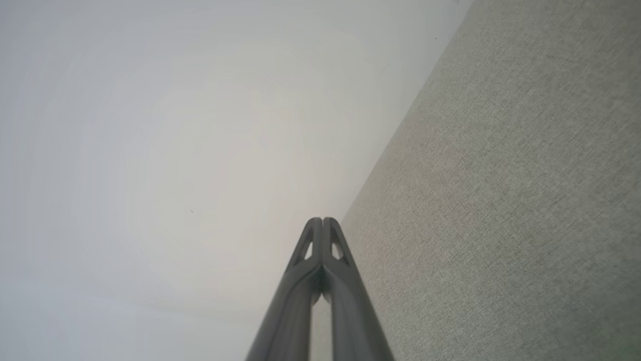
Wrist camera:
Q1. Need the camera-distance difference: the point at (161, 158) minus the point at (599, 76). In mm, please.
A1. 471 mm

Q2. Work out which of the point at (612, 318) and the point at (494, 218) is closer to the camera.
A2. the point at (612, 318)

Q3. Let me know the depth of the point at (214, 51). In mm, please.
A3. 520 mm

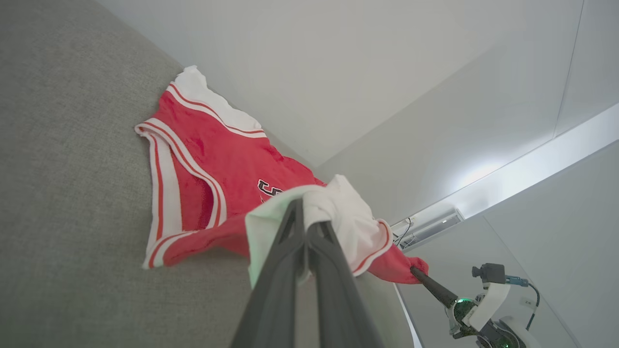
Q4. Need the camera-distance difference: the point at (66, 19) minus the point at (170, 286). In mm, please.
A4. 42 mm

Q5. Work out which of the point at (131, 225) and the point at (215, 284) is closer to the camera.
A5. the point at (131, 225)

Q6. Let me know the depth of the point at (431, 76). In mm, please.
A6. 713 mm

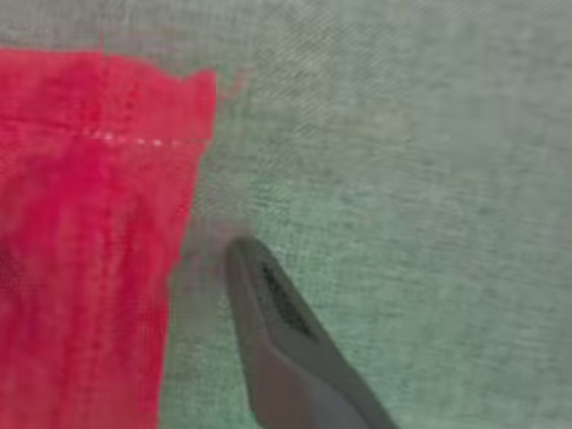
Q7. Let me know the depth of the point at (257, 157). In mm, please.
A7. 108 mm

